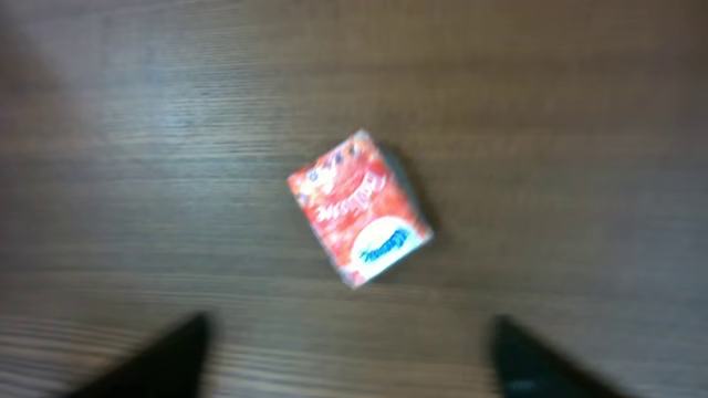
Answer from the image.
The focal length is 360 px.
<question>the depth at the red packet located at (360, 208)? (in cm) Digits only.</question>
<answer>19.8</answer>
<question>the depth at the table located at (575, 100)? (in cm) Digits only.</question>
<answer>21.2</answer>
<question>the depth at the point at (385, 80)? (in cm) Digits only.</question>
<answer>23.0</answer>
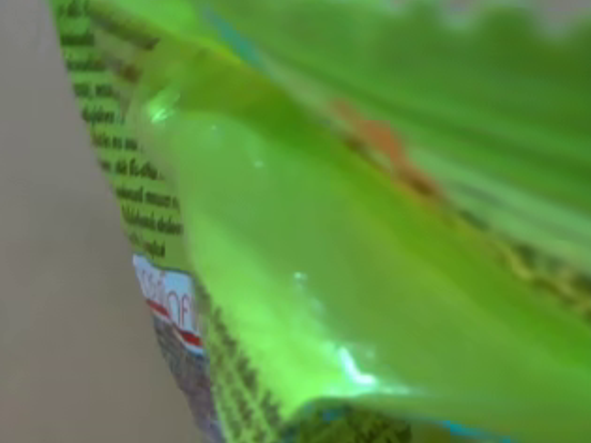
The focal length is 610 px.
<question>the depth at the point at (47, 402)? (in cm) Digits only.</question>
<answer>29.7</answer>
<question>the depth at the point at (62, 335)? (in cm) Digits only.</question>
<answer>28.4</answer>
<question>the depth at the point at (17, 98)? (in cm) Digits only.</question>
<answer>26.8</answer>
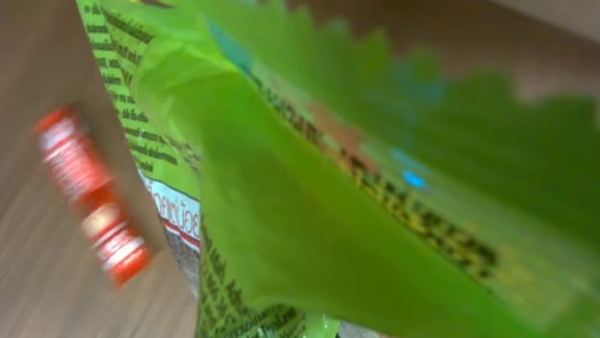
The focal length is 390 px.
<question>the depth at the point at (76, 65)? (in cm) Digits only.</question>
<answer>33.7</answer>
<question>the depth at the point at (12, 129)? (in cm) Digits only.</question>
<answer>32.1</answer>
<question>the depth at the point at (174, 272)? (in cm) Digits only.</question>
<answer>30.9</answer>
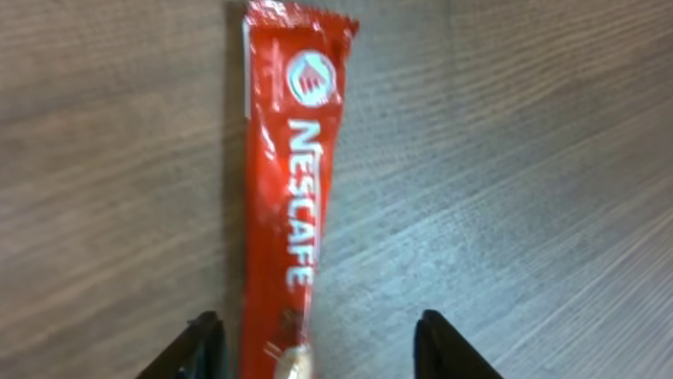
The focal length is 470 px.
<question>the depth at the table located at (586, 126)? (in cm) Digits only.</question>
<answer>22.8</answer>
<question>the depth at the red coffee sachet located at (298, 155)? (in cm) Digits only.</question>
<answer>12.7</answer>
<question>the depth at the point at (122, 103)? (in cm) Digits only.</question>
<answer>11.3</answer>
